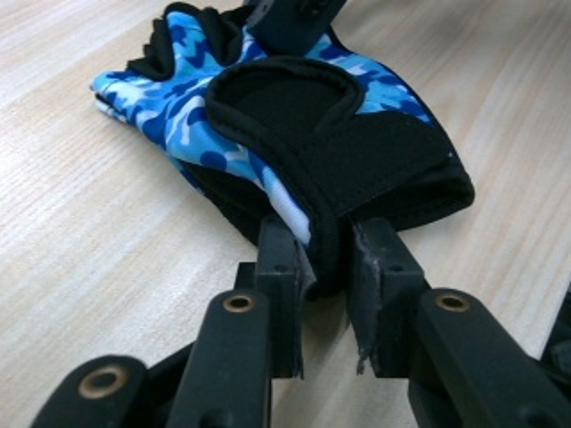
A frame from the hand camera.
Question: Please tell me the depth of the glove located at (332, 152) as seen from the camera.
Answer: 0.089 m.

Question: the spot at (6, 173) further than 0.086 m from cam
(yes/no)
Answer: Yes.

Question: The spot at (79, 357) to the glove located at (332, 152), how far?
Answer: 0.084 m.

Question: What is the distance between the camera and the spot at (107, 288)?
Answer: 0.111 m.

Question: What depth does the camera see the spot at (281, 191) at?
Answer: 0.085 m.

Question: Please report how much more distance separates the camera from the spot at (443, 109) than from the spot at (72, 264).
Answer: 0.033 m.

